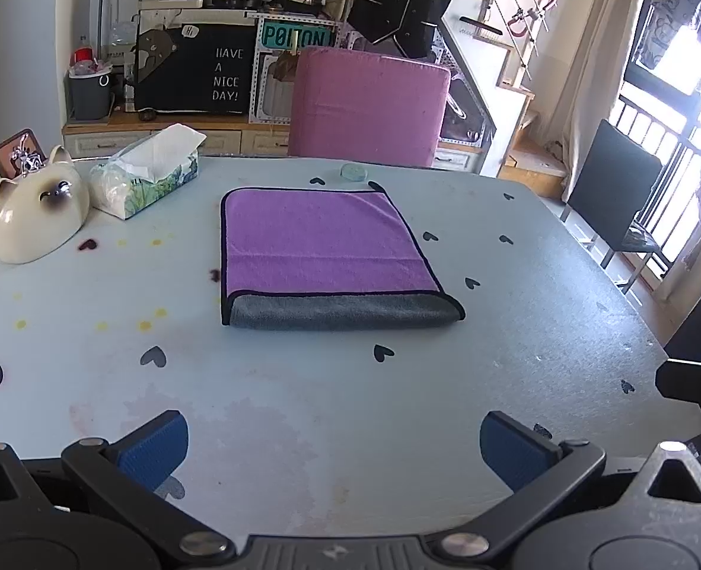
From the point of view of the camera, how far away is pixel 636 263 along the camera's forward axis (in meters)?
2.302

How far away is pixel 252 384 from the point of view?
1.429 feet

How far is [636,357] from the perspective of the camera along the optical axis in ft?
1.953

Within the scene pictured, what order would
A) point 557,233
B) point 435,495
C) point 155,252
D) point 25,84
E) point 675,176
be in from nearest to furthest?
point 435,495 → point 155,252 → point 557,233 → point 25,84 → point 675,176

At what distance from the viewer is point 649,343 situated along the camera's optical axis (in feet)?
2.076

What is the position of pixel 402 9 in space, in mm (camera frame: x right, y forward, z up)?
(261, 1835, 1337)

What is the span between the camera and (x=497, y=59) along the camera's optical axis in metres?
2.171

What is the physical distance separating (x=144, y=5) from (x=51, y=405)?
83.84 inches

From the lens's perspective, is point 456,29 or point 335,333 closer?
point 335,333

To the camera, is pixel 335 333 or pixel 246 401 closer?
pixel 246 401

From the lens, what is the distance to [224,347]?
0.463m

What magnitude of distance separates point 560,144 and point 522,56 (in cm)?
101.6

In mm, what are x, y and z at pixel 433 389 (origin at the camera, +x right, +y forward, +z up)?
(93, 478, -115)

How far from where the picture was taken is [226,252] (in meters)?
0.577

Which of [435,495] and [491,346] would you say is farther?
[491,346]

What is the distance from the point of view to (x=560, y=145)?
297.2 cm

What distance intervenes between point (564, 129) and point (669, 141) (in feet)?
2.792

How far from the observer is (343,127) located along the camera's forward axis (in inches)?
79.80

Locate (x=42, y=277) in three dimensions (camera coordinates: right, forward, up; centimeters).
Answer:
(-39.9, 47.7, 1.5)

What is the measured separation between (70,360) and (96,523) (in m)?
0.430

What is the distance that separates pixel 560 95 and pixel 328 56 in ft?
6.522

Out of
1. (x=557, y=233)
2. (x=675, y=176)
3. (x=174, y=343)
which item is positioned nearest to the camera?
(x=174, y=343)

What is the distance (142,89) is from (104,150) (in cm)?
38.4
